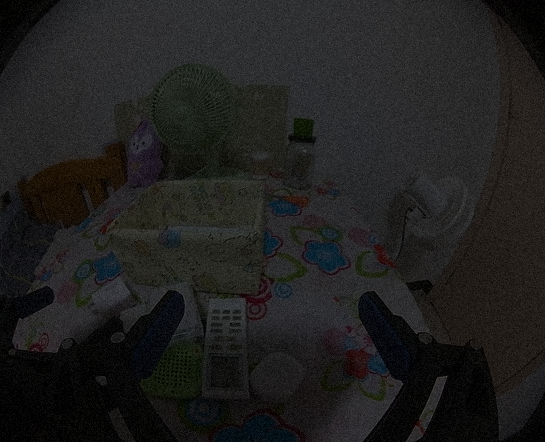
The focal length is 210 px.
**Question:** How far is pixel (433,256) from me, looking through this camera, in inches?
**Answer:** 38.3 inches

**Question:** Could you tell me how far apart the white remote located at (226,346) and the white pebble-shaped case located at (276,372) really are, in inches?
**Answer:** 2.2 inches

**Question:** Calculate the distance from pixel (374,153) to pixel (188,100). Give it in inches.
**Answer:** 23.9 inches

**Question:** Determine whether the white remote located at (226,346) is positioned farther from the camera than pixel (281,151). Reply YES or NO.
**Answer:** NO

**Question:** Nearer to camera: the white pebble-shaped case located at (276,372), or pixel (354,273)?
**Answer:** the white pebble-shaped case located at (276,372)

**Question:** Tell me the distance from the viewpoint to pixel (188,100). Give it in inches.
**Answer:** 13.4 inches

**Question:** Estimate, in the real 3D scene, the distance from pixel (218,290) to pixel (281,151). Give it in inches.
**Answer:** 20.2 inches

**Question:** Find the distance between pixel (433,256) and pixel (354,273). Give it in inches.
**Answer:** 42.4 inches

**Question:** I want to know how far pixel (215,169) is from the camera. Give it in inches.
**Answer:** 21.3 inches

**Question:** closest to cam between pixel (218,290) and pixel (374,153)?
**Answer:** pixel (218,290)

